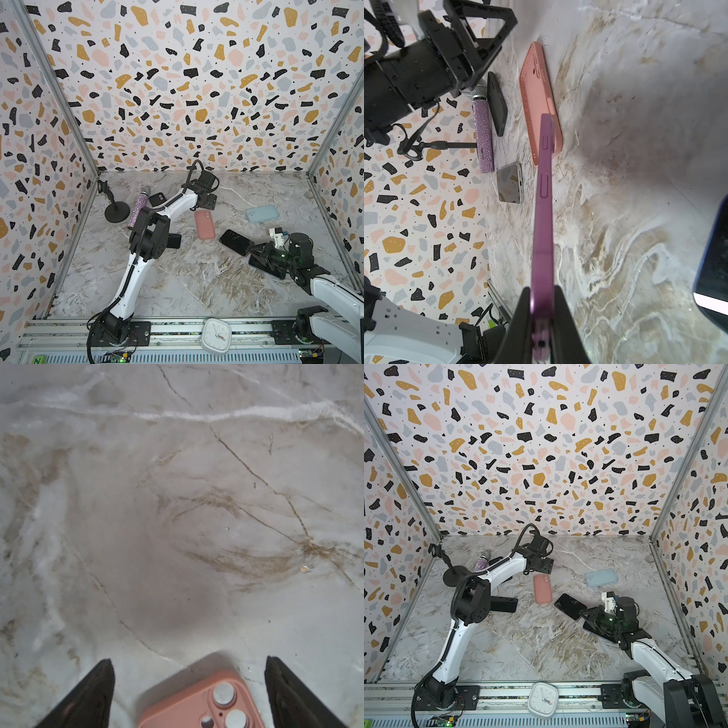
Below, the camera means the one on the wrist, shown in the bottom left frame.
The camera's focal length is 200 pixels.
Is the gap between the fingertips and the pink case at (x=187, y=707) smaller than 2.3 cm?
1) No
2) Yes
1) No
